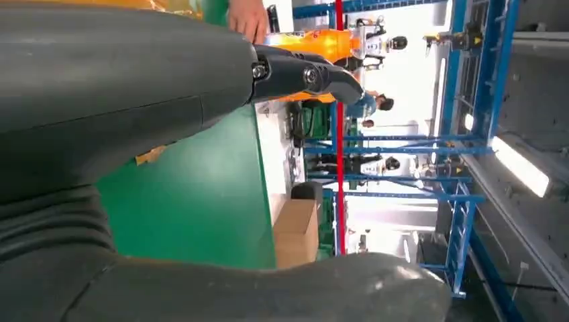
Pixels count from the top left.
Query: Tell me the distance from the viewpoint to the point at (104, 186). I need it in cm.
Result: 34.9 centimetres
